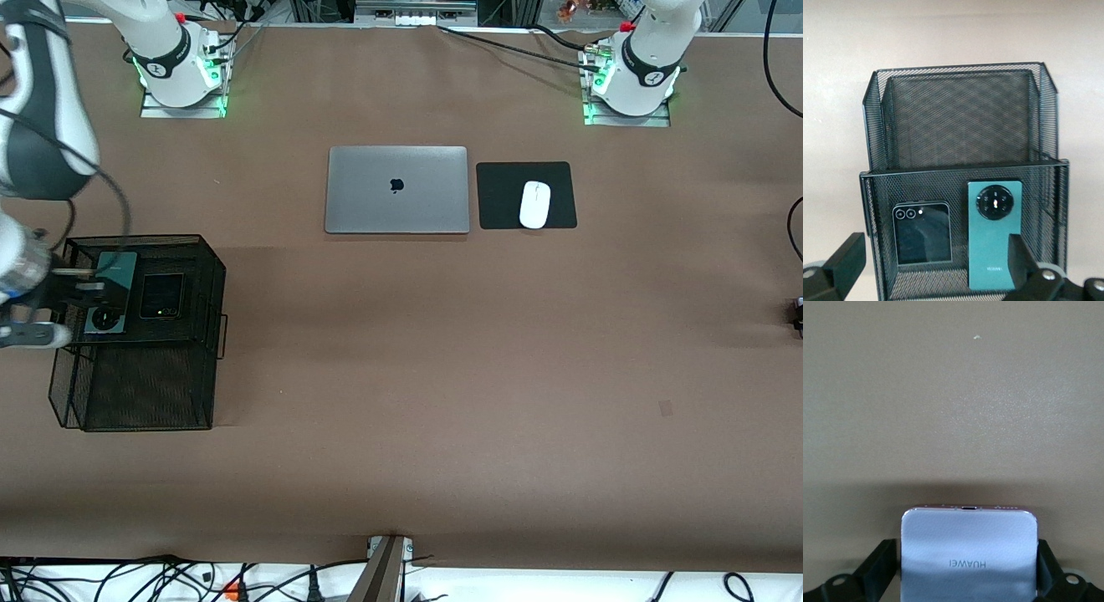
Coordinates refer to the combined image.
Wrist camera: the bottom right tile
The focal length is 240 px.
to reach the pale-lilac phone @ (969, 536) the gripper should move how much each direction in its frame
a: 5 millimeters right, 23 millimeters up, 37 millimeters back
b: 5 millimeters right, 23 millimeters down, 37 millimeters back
a
